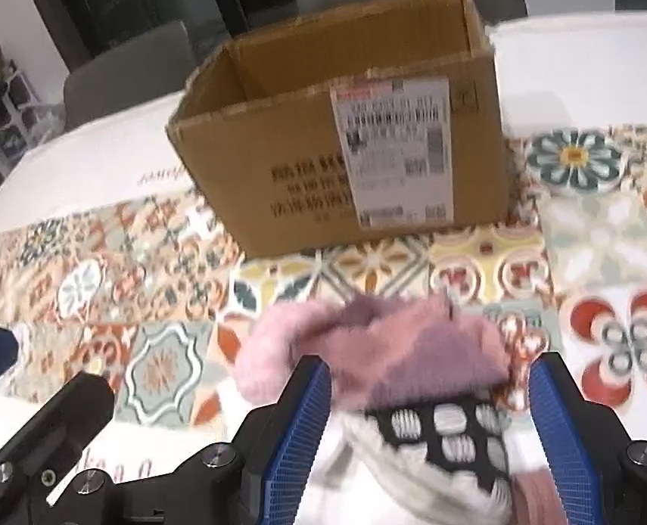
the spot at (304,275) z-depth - 15.3 inches
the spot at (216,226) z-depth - 18.8 inches
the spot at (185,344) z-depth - 15.3 inches
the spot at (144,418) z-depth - 13.9 inches
